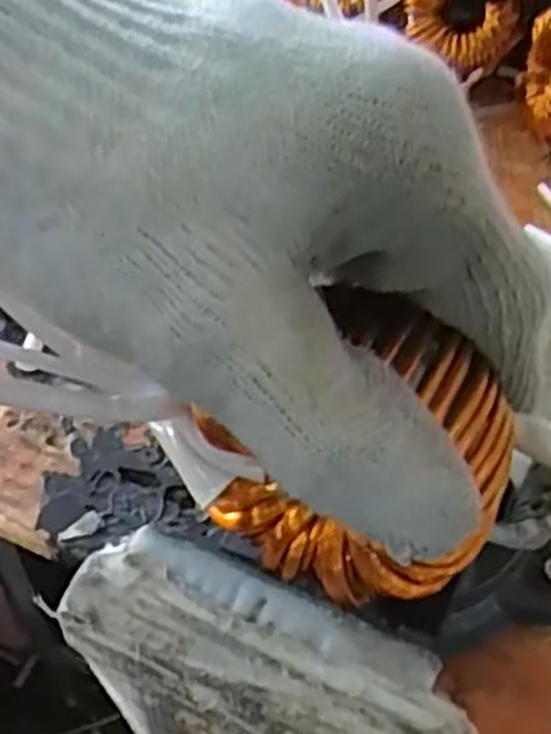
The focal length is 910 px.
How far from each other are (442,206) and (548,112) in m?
0.430

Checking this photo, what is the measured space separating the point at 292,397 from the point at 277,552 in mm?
72

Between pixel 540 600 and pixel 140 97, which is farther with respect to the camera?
pixel 540 600

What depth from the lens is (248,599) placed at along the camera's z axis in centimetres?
22.1

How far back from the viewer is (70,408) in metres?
0.205

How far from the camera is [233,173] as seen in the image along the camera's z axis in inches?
6.43

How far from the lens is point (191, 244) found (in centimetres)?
16.2

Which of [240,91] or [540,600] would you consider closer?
[240,91]

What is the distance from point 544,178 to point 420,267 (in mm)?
411

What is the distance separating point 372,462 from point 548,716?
0.218 meters

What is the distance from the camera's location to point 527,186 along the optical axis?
0.554m

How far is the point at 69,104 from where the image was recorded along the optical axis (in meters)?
0.163

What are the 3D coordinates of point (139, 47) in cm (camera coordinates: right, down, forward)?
(-2.5, -5.7, 16.8)

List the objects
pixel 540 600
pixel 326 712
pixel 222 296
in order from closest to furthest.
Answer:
1. pixel 222 296
2. pixel 326 712
3. pixel 540 600

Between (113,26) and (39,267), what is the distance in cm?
4.5

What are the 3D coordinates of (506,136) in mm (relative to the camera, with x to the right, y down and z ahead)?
(144, -144, 600)

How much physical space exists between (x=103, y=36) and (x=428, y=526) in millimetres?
108

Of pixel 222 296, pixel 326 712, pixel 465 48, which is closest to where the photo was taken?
pixel 222 296

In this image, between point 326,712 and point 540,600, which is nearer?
point 326,712

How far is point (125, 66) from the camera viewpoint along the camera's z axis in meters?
0.166

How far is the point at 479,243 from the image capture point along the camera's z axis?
185 mm

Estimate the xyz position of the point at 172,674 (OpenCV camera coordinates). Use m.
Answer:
(-0.025, 0.075, 0.217)

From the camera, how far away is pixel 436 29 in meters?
0.587
